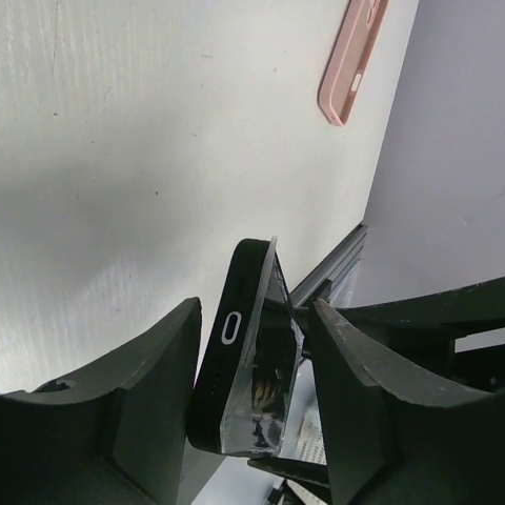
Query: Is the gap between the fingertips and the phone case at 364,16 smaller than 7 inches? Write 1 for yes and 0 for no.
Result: 0
